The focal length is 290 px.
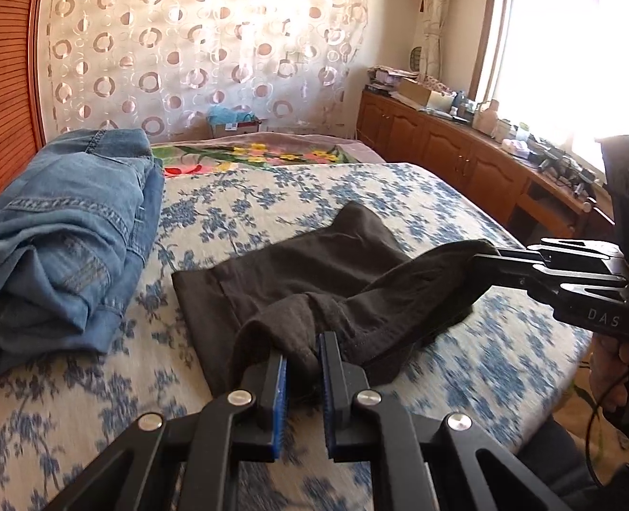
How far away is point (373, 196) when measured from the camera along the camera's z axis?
0.428 meters

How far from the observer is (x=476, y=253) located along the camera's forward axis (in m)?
0.171

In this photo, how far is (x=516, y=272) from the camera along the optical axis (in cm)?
14.6

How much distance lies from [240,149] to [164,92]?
3.097ft

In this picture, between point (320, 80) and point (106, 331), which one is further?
point (320, 80)

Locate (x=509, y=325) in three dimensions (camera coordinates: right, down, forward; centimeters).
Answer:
(20.9, 7.3, 25.9)

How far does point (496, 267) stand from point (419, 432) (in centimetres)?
13.0

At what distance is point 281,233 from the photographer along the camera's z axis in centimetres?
32.4

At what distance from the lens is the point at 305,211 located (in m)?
0.368

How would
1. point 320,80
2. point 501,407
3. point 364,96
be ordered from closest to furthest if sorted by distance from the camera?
point 501,407 → point 320,80 → point 364,96

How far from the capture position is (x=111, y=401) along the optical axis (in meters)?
0.148

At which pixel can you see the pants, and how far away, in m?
[309,277], 0.251 m

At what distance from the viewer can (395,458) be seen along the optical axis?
0.050m

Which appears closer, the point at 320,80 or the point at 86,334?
the point at 86,334

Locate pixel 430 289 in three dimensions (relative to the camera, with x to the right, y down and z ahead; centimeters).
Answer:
(6.9, 2.0, 16.3)

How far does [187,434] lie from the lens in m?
0.061

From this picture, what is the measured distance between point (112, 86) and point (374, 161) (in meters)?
1.720

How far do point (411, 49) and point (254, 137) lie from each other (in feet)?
5.750
